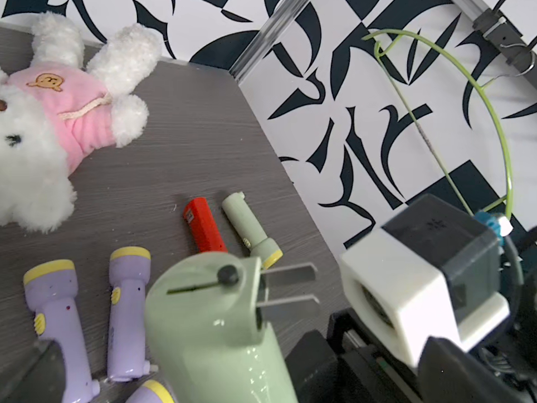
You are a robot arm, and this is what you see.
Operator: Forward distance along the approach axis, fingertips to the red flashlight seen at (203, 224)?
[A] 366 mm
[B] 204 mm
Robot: [A] 366 mm
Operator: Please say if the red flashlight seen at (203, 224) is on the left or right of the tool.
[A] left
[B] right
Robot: [A] left
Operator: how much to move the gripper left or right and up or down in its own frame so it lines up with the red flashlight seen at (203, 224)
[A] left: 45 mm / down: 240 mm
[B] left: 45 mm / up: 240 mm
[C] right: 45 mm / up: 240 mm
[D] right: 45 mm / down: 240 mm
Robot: [A] left: 45 mm / down: 240 mm
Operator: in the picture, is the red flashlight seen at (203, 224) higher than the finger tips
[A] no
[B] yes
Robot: [B] yes
